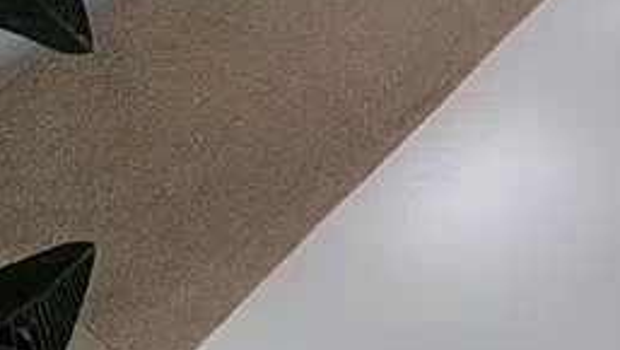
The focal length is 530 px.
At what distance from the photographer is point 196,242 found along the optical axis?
0.283 m

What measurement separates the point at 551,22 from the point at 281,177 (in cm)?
24.8

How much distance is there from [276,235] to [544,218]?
0.237 metres

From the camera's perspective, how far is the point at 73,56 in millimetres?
236

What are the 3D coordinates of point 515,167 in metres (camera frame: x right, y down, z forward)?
(0.153, -0.006, 0.400)

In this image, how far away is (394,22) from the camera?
322 millimetres

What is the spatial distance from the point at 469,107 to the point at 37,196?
276 mm

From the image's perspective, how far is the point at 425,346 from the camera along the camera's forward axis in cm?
38.3

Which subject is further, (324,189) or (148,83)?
(324,189)

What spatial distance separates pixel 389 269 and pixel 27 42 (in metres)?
0.252

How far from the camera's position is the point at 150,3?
0.251 m

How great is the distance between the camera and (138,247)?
26.8 centimetres

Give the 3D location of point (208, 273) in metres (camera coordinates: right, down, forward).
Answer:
(-0.056, 0.054, 0.289)

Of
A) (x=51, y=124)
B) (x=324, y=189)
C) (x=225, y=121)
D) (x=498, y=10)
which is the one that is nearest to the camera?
(x=51, y=124)

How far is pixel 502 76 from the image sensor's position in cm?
37.9

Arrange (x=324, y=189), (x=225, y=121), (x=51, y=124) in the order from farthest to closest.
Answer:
(x=324, y=189), (x=225, y=121), (x=51, y=124)

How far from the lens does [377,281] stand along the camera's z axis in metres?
0.351

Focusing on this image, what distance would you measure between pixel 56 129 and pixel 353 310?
0.691 ft

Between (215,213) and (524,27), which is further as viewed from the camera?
(524,27)

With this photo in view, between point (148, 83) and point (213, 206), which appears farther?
point (213, 206)

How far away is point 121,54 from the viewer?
248 millimetres

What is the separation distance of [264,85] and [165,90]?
0.181ft

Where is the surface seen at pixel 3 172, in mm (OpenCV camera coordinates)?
(-139, -1, 230)
